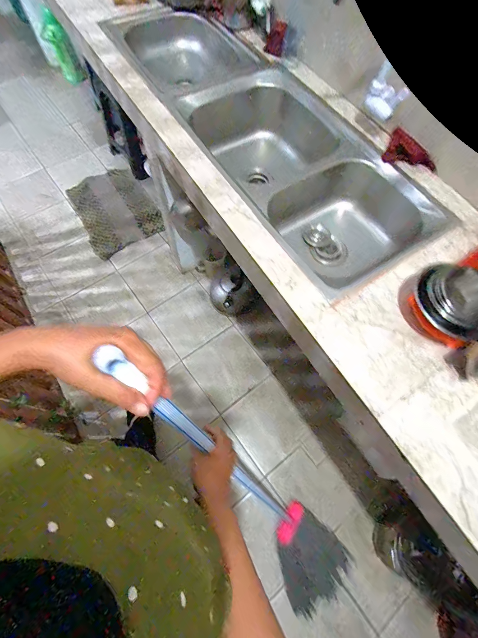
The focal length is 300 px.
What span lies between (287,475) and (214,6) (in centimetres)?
178.2

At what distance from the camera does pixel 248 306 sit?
138.4 cm

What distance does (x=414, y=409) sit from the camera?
55.0 cm

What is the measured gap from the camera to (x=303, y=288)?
644 millimetres

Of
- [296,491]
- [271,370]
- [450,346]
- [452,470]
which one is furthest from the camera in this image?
[271,370]

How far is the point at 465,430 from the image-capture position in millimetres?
548

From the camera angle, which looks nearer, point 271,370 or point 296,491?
point 296,491

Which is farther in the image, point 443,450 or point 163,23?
point 163,23

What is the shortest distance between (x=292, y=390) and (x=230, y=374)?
0.280 m

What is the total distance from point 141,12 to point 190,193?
0.691 m

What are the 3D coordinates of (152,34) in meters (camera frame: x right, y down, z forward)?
(-0.334, -1.100, 1.160)

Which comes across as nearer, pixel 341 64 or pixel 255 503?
pixel 341 64

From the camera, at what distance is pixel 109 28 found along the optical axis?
112.1cm

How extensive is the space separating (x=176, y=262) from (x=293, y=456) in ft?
3.424

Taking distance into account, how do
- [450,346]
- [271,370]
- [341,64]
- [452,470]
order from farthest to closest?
1. [271,370]
2. [341,64]
3. [450,346]
4. [452,470]

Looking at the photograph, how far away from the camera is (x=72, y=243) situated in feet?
5.239

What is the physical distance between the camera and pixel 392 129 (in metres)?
0.842

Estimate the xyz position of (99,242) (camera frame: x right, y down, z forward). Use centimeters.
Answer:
(-74.7, -40.9, 160.7)

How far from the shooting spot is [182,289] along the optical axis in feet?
4.883

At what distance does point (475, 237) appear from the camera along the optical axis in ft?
2.359

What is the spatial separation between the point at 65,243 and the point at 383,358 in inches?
64.69

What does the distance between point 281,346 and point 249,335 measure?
15.8 centimetres

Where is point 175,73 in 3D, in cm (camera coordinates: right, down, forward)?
(-25.5, -98.8, 120.9)
